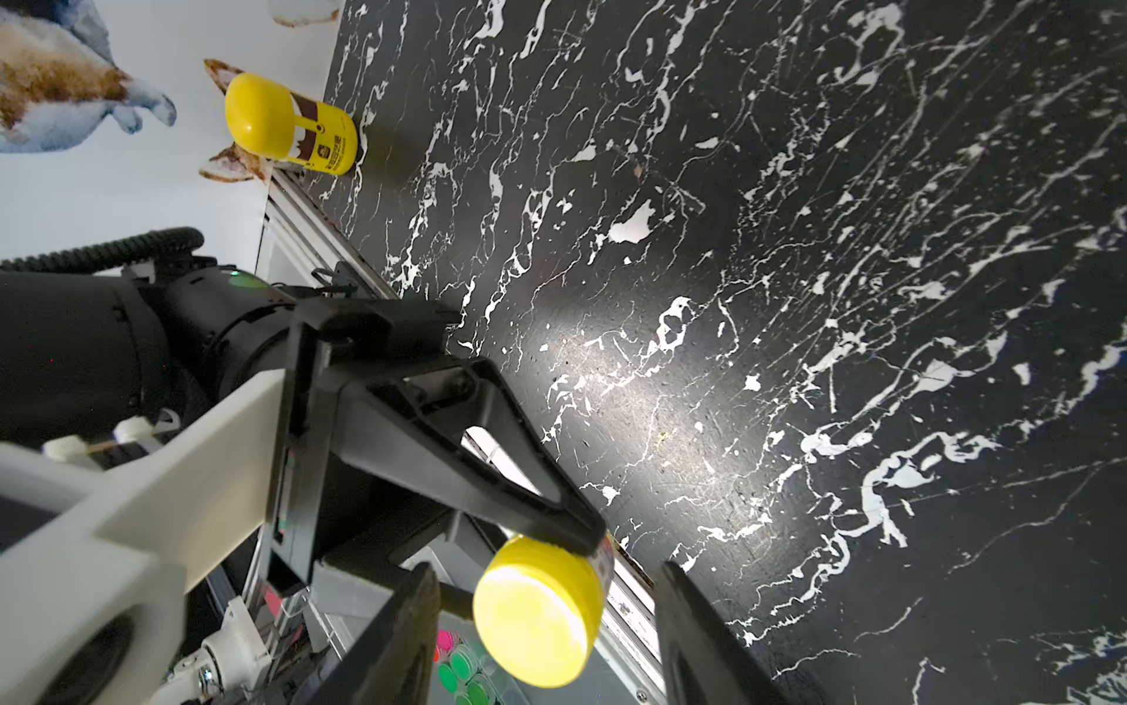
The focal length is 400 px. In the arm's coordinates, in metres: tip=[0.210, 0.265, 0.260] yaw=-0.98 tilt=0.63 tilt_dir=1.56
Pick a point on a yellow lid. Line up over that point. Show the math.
Yellow lid: at (537, 598)
Where the gripper would land: (560, 571)
Error right in the image: about -0.005 m
Error up in the image: about -0.006 m
Image right, in the arm's axes = (cos(yaw), sin(yaw)) = (cos(-0.98), sin(-0.98)) = (0.557, -0.830)
Image up, in the arm's axes = (-sin(yaw), cos(yaw)) = (0.830, 0.557)
Move = error right * image right + error up * image up = -0.005 * (0.557, -0.830) + (-0.006) * (0.830, 0.557) = (-0.008, 0.001) m
Goal = tip + move = (0.210, 0.265) + (-0.008, 0.001) = (0.202, 0.266) m
Distance to move = sqrt((-0.008)^2 + 0.001^2) = 0.008 m
Lined up before moving (within 0.02 m)? 0.008 < 0.02, so yes
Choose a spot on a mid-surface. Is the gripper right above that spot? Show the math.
Mid-surface: at (765, 226)
Where the gripper would land: (560, 571)
Error right in the image: about 0.026 m
Error up in the image: about 0.114 m
Image right, in the arm's axes = (cos(yaw), sin(yaw)) = (cos(-0.98), sin(-0.98)) = (0.557, -0.830)
Image up, in the arm's axes = (-sin(yaw), cos(yaw)) = (0.830, 0.557)
Move = error right * image right + error up * image up = 0.026 * (0.557, -0.830) + 0.114 * (0.830, 0.557) = (0.109, 0.042) m
Goal = tip + move = (0.210, 0.265) + (0.109, 0.042) = (0.319, 0.307) m
Distance to move = sqrt(0.109^2 + 0.042^2) = 0.117 m
Lined up (within 0.02 m)? 0.117 >= 0.02, so no
